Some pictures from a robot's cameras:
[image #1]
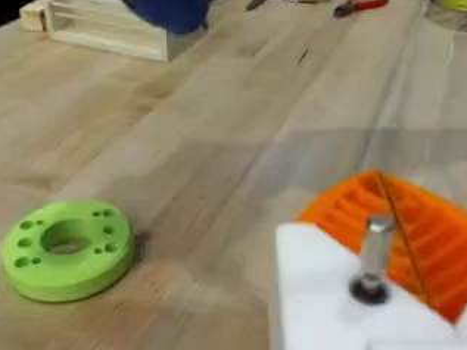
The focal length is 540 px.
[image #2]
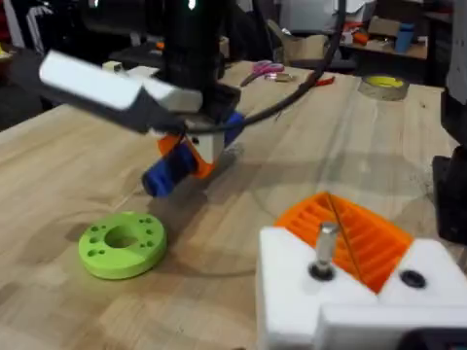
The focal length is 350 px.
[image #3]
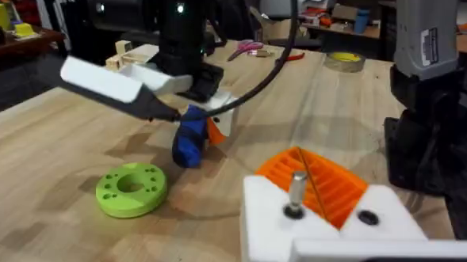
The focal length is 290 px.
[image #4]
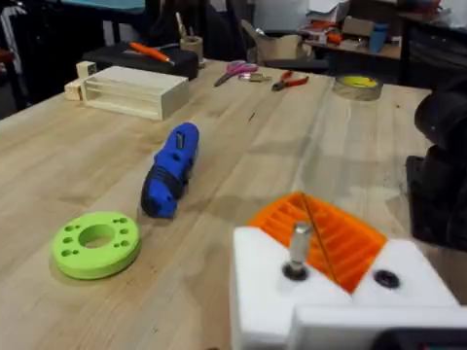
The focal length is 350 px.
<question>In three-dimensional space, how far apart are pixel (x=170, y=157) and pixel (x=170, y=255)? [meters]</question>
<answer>0.144 meters</answer>
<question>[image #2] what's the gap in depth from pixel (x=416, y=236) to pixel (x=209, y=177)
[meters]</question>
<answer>0.104 meters</answer>
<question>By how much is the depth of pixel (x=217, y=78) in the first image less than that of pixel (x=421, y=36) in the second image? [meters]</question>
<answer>1.317 meters</answer>
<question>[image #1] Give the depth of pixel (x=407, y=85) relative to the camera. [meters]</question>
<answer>0.619 meters</answer>
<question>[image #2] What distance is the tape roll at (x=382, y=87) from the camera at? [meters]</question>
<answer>0.770 meters</answer>
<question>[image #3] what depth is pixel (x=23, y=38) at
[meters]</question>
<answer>1.327 meters</answer>
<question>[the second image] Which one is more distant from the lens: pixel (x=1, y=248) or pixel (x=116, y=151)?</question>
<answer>Pixel (x=116, y=151)</answer>
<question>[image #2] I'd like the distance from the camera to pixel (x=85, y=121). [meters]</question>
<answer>0.666 meters</answer>
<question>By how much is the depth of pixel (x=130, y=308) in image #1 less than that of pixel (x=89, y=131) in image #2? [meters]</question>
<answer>0.273 meters</answer>
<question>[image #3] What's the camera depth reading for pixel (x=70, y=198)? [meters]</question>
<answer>0.375 meters</answer>
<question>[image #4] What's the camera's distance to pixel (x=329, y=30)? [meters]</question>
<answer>2.070 meters</answer>
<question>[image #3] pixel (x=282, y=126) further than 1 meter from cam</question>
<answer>Nope</answer>
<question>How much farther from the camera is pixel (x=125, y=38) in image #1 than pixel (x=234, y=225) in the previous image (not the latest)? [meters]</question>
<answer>0.340 meters</answer>
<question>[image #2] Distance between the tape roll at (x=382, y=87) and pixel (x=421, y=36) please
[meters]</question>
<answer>1.496 meters</answer>
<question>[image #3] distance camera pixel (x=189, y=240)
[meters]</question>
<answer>0.327 meters</answer>
